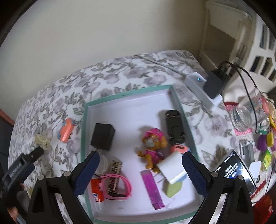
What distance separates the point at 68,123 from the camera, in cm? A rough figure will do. 25 cm
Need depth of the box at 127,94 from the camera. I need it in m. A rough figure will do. 0.26 m
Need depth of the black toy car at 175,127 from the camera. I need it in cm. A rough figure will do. 20 cm
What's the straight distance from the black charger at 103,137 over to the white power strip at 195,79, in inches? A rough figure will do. 11 in
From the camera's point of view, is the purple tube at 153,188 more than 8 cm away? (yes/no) yes
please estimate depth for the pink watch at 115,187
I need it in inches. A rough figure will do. 7 in
